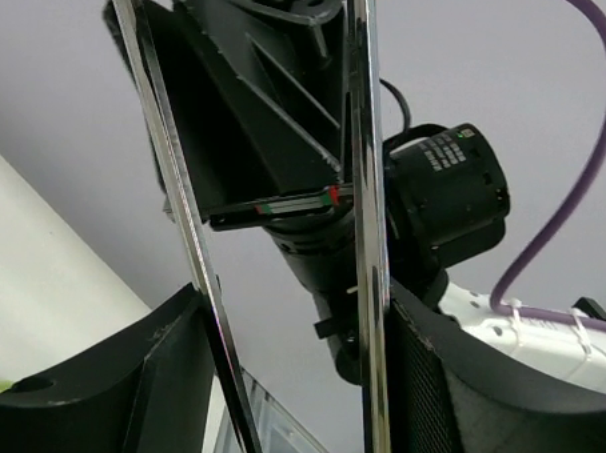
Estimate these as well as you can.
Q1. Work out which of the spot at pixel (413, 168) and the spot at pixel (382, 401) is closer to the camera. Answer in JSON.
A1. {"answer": "spot at pixel (382, 401)"}

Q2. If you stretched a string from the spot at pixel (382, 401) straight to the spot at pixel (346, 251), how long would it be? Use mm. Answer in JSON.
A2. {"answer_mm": 155}

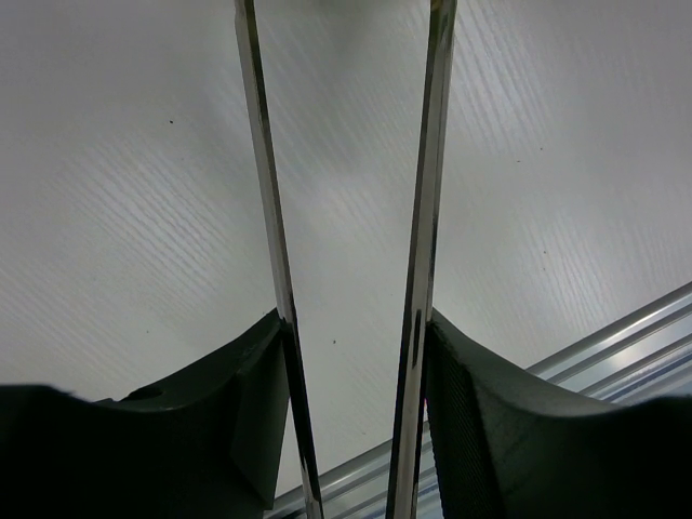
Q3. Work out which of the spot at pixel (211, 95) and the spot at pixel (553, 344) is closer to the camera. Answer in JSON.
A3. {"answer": "spot at pixel (211, 95)"}

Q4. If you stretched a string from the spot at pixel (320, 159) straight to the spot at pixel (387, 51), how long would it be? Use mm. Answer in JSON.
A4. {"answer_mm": 55}

